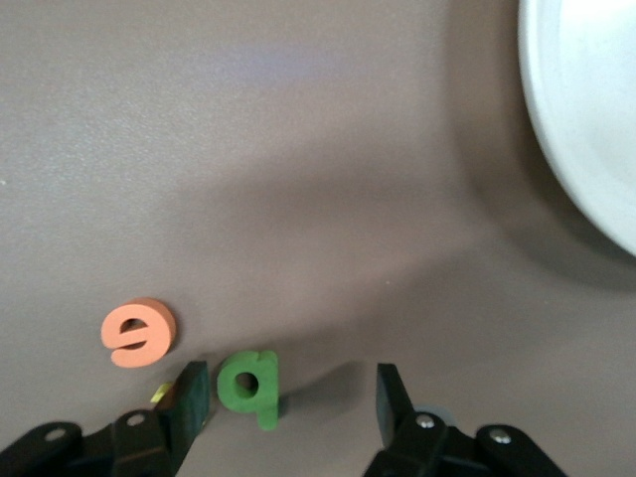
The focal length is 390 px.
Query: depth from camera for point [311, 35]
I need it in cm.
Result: 13.9
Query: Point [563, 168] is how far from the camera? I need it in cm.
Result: 12.6
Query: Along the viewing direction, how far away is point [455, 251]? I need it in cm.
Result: 15.8
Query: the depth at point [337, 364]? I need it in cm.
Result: 16.3
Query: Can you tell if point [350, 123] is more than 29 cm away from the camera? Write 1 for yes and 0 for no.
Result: 0
